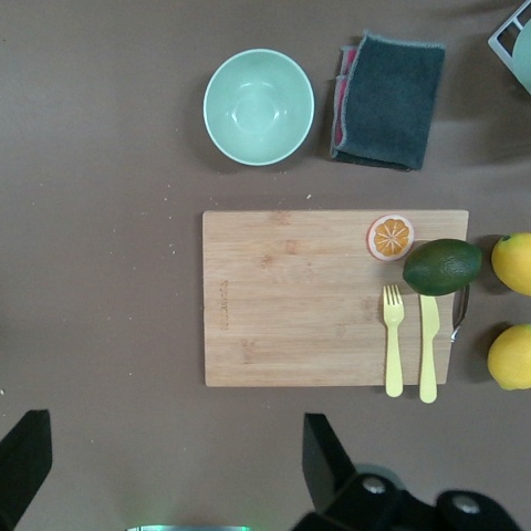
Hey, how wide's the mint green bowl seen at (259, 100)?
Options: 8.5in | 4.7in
4.7in
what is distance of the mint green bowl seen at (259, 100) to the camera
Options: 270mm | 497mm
497mm
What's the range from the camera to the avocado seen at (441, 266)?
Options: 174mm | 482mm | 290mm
482mm
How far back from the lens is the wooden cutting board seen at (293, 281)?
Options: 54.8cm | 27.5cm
54.8cm
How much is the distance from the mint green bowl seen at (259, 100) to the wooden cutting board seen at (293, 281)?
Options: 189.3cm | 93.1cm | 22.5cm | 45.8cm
22.5cm
